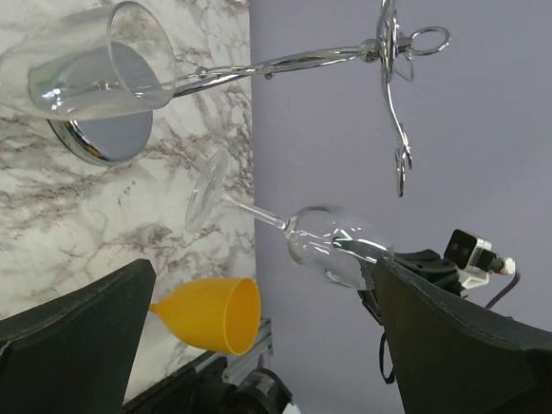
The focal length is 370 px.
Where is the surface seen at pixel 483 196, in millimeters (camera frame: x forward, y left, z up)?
(693, -390, 21)

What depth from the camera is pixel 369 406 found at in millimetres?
778

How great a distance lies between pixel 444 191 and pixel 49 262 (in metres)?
0.661

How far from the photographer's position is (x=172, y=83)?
8.78 inches

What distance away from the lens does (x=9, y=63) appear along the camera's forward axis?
33.7 cm

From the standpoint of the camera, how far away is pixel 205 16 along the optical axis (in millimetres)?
661

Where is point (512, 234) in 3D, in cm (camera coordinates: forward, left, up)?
(67.5, -43.6, -5.0)

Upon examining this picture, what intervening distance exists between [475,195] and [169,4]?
2.040 ft

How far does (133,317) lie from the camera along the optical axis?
0.127 metres

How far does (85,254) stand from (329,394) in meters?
0.637

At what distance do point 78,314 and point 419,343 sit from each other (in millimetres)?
89

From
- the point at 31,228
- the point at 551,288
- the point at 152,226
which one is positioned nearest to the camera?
the point at 31,228

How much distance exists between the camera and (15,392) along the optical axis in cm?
7.0

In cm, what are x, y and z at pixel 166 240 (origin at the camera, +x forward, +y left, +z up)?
(53.9, 15.8, -4.9)

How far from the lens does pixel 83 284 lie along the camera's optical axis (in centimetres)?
40.2

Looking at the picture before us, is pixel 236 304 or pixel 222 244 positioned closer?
pixel 236 304

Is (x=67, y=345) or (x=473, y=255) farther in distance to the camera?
(x=473, y=255)

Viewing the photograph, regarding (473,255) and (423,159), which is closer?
(473,255)

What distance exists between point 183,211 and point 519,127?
2.007ft

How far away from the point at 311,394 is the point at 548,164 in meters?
0.667

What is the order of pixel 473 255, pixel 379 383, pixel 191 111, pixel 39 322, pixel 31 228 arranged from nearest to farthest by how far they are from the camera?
pixel 39 322
pixel 31 228
pixel 473 255
pixel 191 111
pixel 379 383

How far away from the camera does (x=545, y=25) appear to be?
0.657 metres

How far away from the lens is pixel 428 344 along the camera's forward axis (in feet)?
0.305
